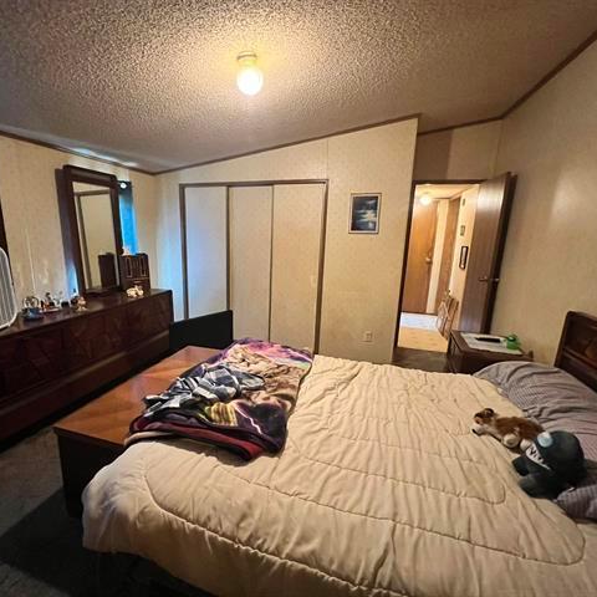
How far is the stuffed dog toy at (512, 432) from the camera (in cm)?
122.9
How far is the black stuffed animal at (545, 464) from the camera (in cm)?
94.9
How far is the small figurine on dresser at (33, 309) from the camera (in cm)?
222.9
